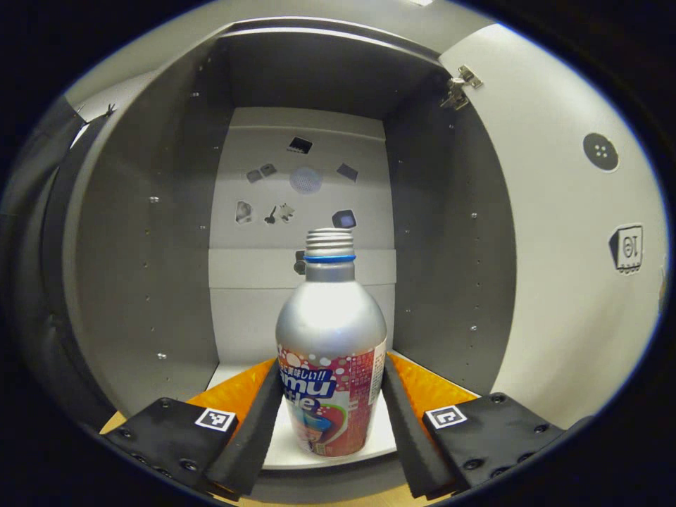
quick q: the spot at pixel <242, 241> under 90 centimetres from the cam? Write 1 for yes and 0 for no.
1
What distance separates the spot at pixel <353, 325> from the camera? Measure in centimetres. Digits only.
9.6
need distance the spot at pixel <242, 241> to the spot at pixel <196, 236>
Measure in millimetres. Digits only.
102
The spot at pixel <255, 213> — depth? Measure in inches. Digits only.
16.1
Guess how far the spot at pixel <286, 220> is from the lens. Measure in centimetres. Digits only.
42.6
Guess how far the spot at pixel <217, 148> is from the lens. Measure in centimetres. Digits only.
35.0
